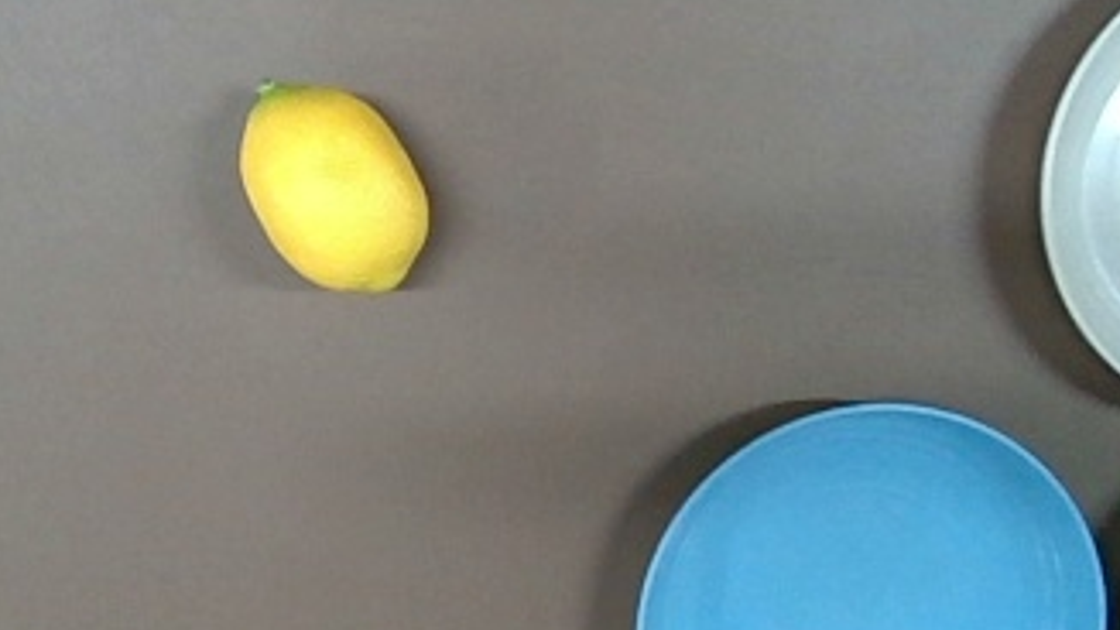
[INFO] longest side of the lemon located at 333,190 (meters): 0.089
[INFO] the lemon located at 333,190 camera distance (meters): 0.492
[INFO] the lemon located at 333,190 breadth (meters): 0.062
